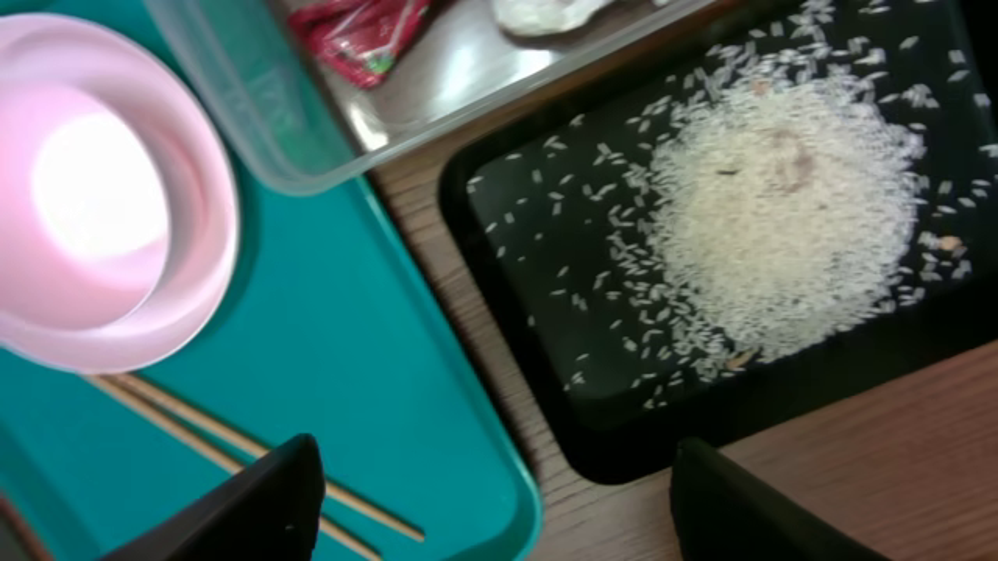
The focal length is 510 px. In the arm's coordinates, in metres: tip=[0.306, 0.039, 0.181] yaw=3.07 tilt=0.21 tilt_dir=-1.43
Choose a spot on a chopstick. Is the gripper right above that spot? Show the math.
Chopstick: pixel (158, 418)
Going straight down, the gripper lands at: (512, 266)
Error right in the image ≈ -0.216 m
Error up in the image ≈ -0.099 m
Image right, in the arm's axes = (cos(yaw), sin(yaw)) = (cos(3.07), sin(3.07)) = (-0.997, 0.072)
Image up, in the arm's axes = (-sin(yaw), cos(yaw)) = (-0.072, -0.997)
Move = error right × image right + error up × image up = -0.216 × (-0.997, 0.072) + (-0.099) × (-0.072, -0.997) = (0.222, 0.083) m
Target = tip + move = (0.306, 0.039) + (0.222, 0.083) = (0.528, 0.122) m
Length of the move = √(0.222² + 0.083²) = 0.237 m
Lined up (within 0.02 m)? 0.237 ≥ 0.02, so no
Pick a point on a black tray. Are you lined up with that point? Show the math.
Black tray: pixel (618, 437)
Going straight down, the gripper lands at: (512, 266)
Error right in the image ≈ 0.062 m
Error up in the image ≈ -0.098 m
Image right, in the arm's axes = (cos(yaw), sin(yaw)) = (cos(3.07), sin(3.07)) = (-0.997, 0.072)
Image up, in the arm's axes = (-sin(yaw), cos(yaw)) = (-0.072, -0.997)
Move = error right × image right + error up × image up = 0.062 × (-0.997, 0.072) + (-0.098) × (-0.072, -0.997) = (-0.055, 0.102) m
Target = tip + move = (0.306, 0.039) + (-0.055, 0.102) = (0.251, 0.141) m
Length of the move = √((-0.055)² + 0.102²) = 0.116 m
Lined up (within 0.02 m)? 0.116 ≥ 0.02, so no
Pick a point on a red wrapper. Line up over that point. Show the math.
Red wrapper: pixel (359, 31)
Going straight down, the gripper lands at: (512, 266)
Error right in the image ≈ -0.076 m
Error up in the image ≈ 0.118 m
Image right, in the arm's axes = (cos(yaw), sin(yaw)) = (cos(3.07), sin(3.07)) = (-0.997, 0.072)
Image up, in the arm's axes = (-sin(yaw), cos(yaw)) = (-0.072, -0.997)
Move = error right × image right + error up × image up = -0.076 × (-0.997, 0.072) + 0.118 × (-0.072, -0.997) = (0.067, -0.123) m
Target = tip + move = (0.306, 0.039) + (0.067, -0.123) = (0.373, -0.084) m
Length of the move = √(0.067² + (-0.123)²) = 0.140 m
Lined up before the move (within 0.02 m)? 0.140 ≥ 0.02, so no
